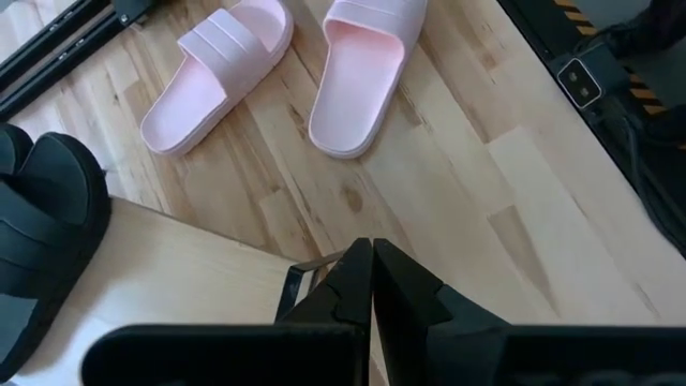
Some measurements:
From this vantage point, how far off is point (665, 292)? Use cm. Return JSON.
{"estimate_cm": 32.2}
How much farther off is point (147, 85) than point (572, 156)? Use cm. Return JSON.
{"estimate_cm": 15.3}
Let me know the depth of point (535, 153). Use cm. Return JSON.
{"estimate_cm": 36.1}
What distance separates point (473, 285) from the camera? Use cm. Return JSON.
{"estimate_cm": 36.6}
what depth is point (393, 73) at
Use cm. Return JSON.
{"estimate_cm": 38.4}
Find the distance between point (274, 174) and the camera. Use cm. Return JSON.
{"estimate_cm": 43.8}
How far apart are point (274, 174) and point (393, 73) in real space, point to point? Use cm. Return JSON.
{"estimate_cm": 18.7}
